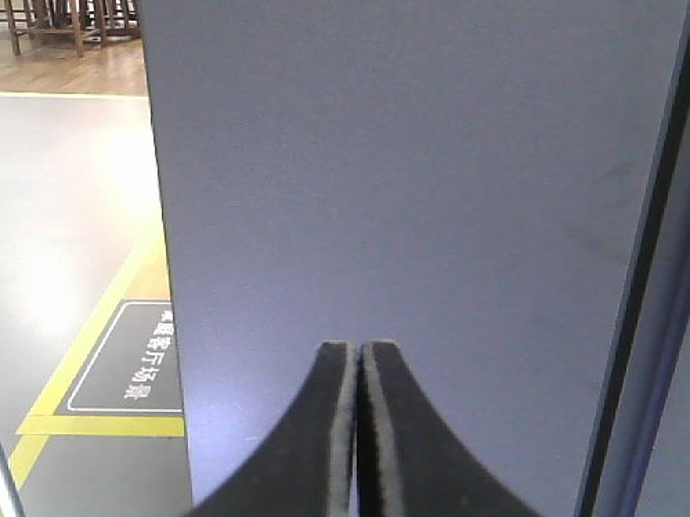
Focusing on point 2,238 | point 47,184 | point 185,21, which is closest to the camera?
point 185,21

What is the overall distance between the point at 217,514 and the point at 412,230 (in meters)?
0.50

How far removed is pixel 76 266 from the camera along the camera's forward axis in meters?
2.03

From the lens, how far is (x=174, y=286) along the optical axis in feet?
1.93

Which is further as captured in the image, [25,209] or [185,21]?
[25,209]

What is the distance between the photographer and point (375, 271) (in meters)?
0.58

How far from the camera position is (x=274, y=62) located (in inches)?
19.43

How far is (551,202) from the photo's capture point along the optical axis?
1.801 feet

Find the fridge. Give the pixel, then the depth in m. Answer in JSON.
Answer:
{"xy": [404, 161], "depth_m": 0.531}

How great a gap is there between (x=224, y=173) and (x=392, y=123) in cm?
13.6

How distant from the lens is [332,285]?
58.3cm

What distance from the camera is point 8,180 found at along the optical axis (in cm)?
263.9

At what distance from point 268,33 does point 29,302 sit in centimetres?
162.8

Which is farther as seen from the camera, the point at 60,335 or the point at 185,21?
the point at 60,335

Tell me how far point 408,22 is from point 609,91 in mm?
161

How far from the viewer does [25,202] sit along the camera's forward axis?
2.46 m

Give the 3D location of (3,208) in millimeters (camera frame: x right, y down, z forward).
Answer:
(-1188, -178, 2416)

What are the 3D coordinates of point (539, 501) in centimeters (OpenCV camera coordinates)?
(19.9, 24.7, 71.1)
